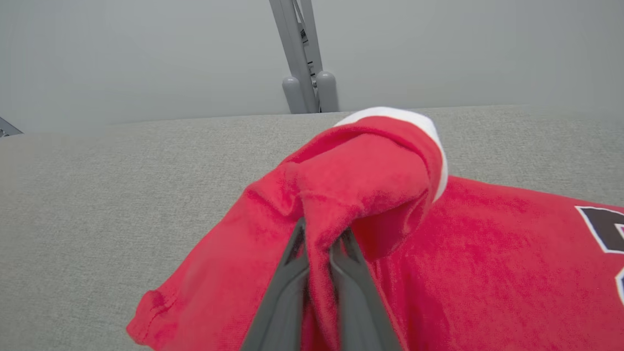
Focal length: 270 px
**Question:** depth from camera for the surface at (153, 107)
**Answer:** Approx. 69.1 cm

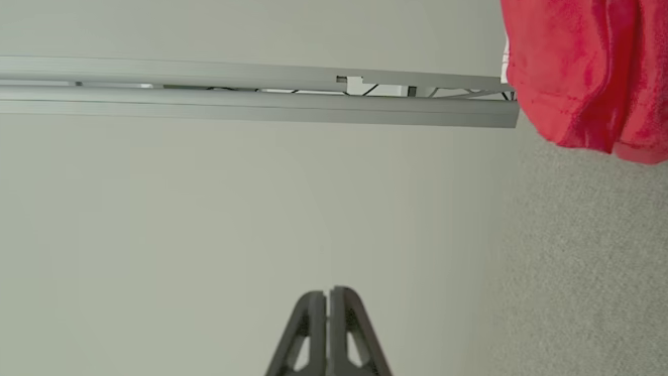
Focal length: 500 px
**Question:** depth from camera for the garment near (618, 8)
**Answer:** Approx. 16.6 cm

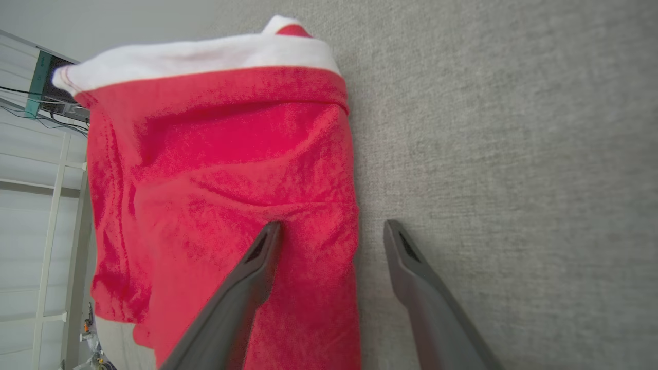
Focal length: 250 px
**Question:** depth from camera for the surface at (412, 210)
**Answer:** Approx. 10.2 cm

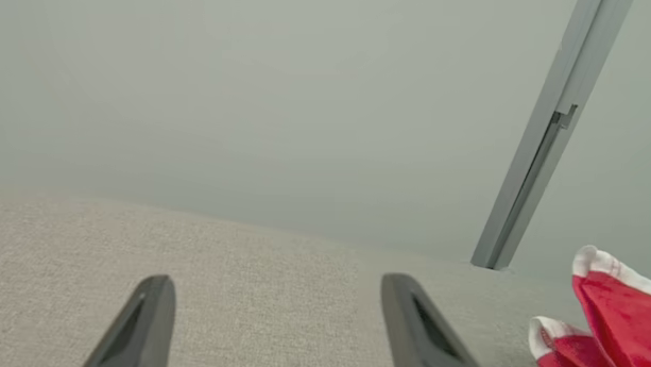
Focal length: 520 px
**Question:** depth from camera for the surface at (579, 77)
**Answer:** Approx. 76.7 cm

